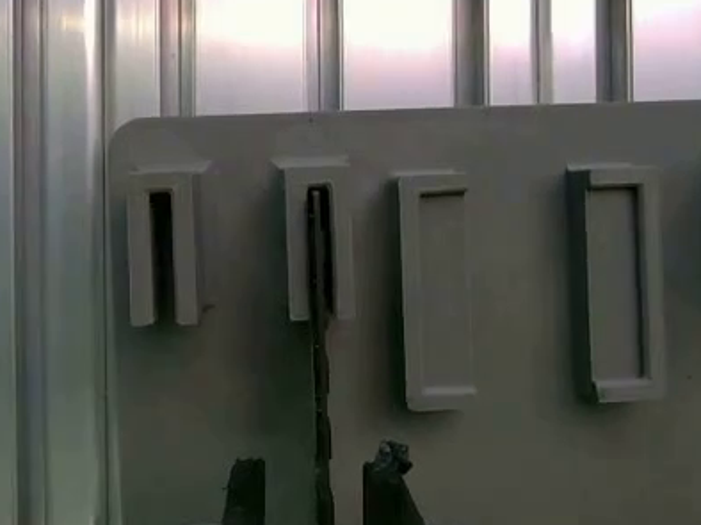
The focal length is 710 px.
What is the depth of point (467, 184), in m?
0.17
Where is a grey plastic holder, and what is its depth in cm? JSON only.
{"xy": [614, 200], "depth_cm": 17.5}
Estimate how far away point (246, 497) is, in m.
0.13
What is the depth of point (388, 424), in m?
0.18
